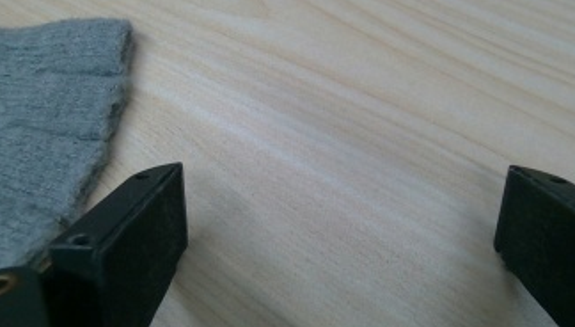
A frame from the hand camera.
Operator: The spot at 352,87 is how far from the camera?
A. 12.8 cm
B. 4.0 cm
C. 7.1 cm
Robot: A
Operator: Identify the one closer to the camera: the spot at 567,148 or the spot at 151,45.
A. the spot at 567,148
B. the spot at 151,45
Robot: A
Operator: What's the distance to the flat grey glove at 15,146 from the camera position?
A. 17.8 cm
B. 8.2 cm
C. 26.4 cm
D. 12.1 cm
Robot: D
